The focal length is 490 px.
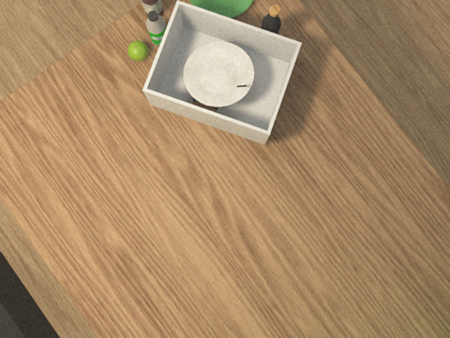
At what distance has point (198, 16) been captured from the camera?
152.7 centimetres

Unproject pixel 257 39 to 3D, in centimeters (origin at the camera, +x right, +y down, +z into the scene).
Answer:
(10.3, -40.7, 154.3)

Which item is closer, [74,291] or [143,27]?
[74,291]

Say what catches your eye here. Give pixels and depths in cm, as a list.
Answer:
- bottle (155, 27): 150.9 cm

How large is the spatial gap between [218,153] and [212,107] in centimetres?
15.4

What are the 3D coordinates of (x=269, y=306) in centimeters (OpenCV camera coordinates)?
(14.1, 43.5, 154.6)

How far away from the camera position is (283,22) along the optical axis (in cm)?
166.0

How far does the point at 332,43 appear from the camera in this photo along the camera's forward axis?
1.653m

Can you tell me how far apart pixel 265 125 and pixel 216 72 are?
0.240 m

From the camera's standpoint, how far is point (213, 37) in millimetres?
1649

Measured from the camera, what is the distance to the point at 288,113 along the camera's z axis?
1.622m

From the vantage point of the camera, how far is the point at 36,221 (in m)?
1.573

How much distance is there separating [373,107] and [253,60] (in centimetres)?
43.1

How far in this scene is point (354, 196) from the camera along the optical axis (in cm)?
159.0

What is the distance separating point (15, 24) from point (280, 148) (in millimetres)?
1639

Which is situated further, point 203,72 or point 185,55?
point 185,55

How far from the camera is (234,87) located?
1522mm

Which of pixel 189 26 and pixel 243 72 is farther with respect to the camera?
pixel 189 26
